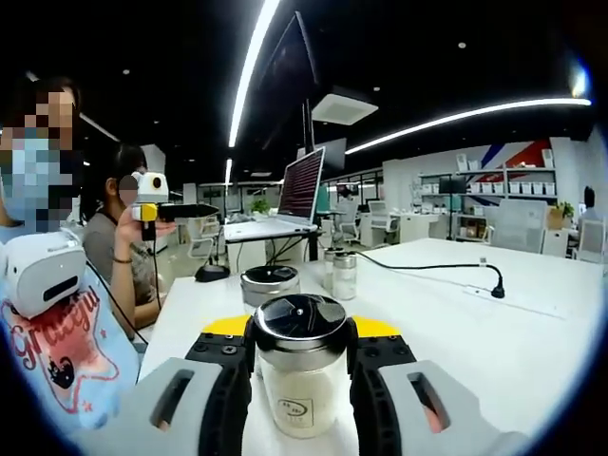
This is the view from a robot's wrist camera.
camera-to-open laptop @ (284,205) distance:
2.7 ft
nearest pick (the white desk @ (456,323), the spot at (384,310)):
the white desk @ (456,323)
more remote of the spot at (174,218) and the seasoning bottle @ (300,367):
the spot at (174,218)
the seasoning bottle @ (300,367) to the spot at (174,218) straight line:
1.3 ft
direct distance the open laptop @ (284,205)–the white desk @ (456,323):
2.4 ft
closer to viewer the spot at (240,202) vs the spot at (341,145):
the spot at (341,145)
